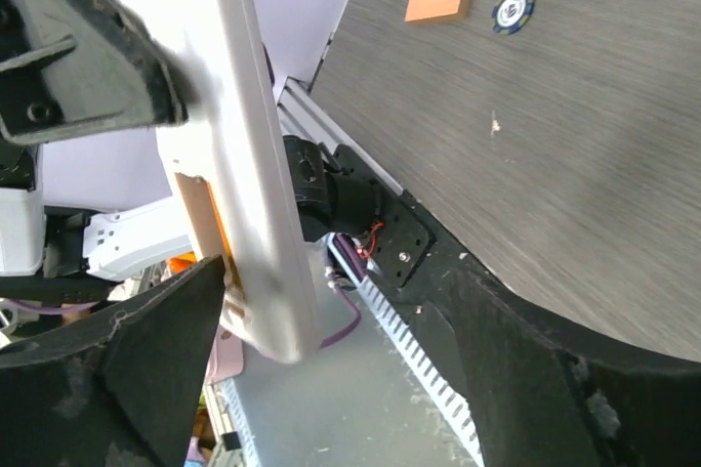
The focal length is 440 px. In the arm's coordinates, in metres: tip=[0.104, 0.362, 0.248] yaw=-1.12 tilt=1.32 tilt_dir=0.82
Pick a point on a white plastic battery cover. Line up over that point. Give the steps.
White plastic battery cover: pixel (195, 8)
Going straight down, the gripper lands at: (334, 272)
Error right in the picture ≈ 0.034 m, ignoring height (the point only appears left of the landing spot because of the viewpoint)
Error up in the picture ≈ 0.051 m
Picture right, in the arm's axes = (cos(yaw), sin(yaw)) = (cos(-1.12), sin(-1.12)) = (0.436, -0.900)
Picture up, in the arm's axes = (-sin(yaw), cos(yaw)) = (0.900, 0.436)
Move = error right * picture right + error up * picture up = 0.034 * (0.436, -0.900) + 0.051 * (0.900, 0.436) = (0.061, -0.008) m
Target = tip + move = (0.104, 0.362) + (0.061, -0.008) = (0.165, 0.354) m
Length of the move = sqrt(0.061^2 + (-0.008)^2) = 0.062 m
Lined up before the move (within 0.02 m)? 0.062 >= 0.02, so no
